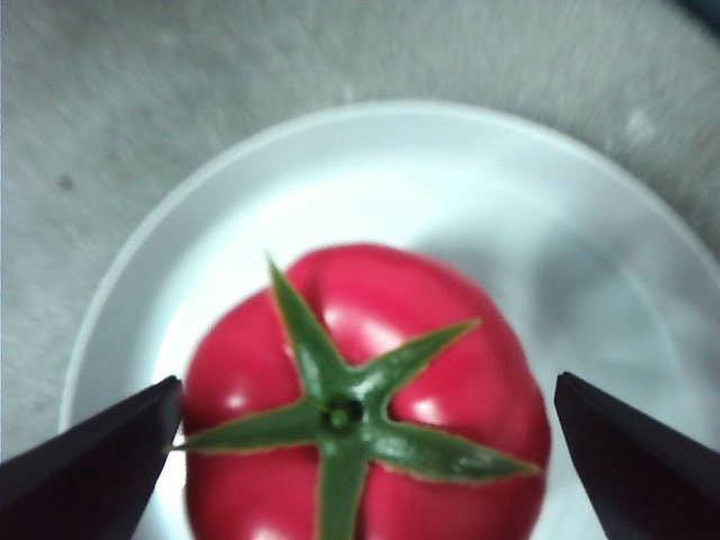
From where this photo was taken, how far away is point (224, 149)? [cm] 17.0 cm or so.
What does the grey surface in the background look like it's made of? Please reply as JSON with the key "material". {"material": "concrete or stone"}
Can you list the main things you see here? A tomato, a plate, gripper fingers, a grey surface
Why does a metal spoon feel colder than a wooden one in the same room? Metal conducts heat away from your hand faster than wood does.
how much deeper in the frame is point (96, 191) than point (647, 266)
[cm] Point (96, 191) sits 4.0 cm further back.
Compute the depth of the tomato located at (360, 394) in camera coordinates. [cm] 8.6 cm, roughly.
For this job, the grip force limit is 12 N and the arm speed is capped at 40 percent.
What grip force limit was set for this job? The grip force limit is 12 N.
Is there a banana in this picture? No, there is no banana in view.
Identify the one closer to the camera: point (439, 303) or the plate located at (450, 169). Point (439, 303) is closer.
